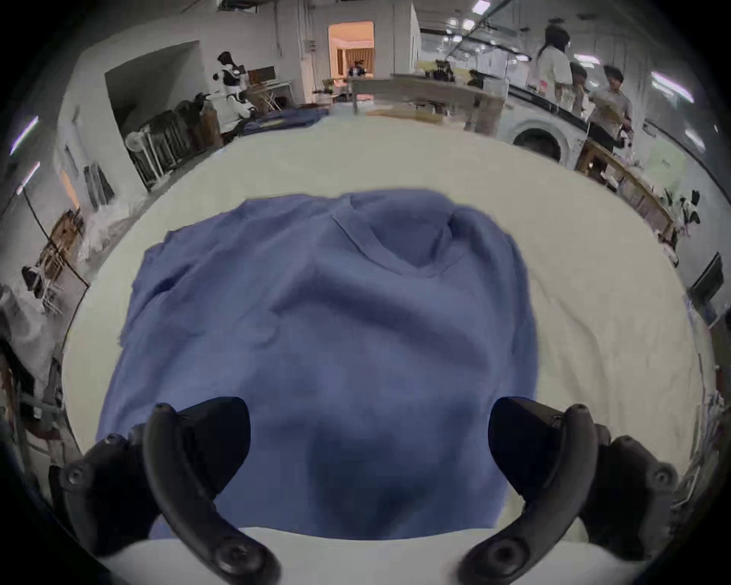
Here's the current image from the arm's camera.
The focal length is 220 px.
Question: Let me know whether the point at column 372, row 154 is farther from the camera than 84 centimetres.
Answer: no

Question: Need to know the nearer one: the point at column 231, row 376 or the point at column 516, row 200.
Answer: point at column 231, row 376

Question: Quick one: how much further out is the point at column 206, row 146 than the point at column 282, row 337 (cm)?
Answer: 254.3

